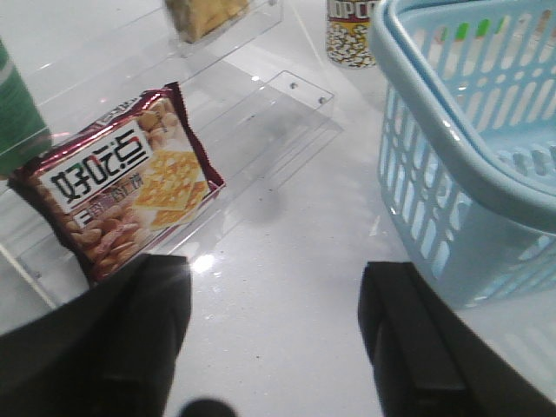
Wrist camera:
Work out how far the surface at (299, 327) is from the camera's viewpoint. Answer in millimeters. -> 349mm
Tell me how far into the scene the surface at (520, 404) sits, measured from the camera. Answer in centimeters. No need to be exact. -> 7cm
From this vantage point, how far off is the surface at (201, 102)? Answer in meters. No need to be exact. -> 0.54m
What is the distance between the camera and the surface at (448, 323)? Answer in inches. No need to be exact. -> 3in
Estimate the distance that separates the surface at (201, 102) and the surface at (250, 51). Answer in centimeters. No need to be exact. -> 12cm
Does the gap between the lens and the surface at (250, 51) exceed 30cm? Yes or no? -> yes
